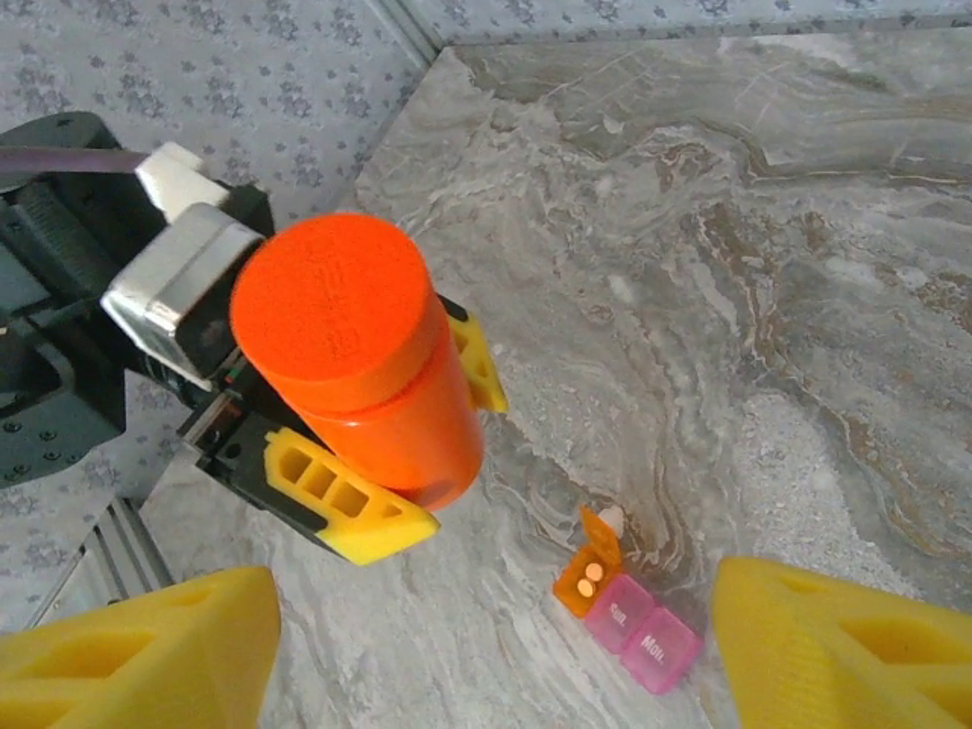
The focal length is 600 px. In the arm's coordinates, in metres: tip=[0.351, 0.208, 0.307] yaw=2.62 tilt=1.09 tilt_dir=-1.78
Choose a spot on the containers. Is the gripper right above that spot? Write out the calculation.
Containers: pixel (626, 615)
Where the gripper would land: (782, 687)
Gap right in the image ≈ -0.070 m
Gap up in the image ≈ 0.039 m
Image right, in the arm's axes = (cos(yaw), sin(yaw)) = (cos(2.62), sin(2.62)) = (-0.867, 0.498)
Image up, in the arm's axes = (-sin(yaw), cos(yaw)) = (-0.498, -0.867)
Move = gap right × image right + gap up × image up = -0.070 × (-0.867, 0.498) + 0.039 × (-0.498, -0.867) = (0.041, -0.069) m
Goal = tip + move = (0.351, 0.208) + (0.041, -0.069) = (0.392, 0.139) m
Length of the move = √(0.041² + (-0.069)²) = 0.080 m
Lined up (within 0.02 m)? 0.080 ≥ 0.02, so no
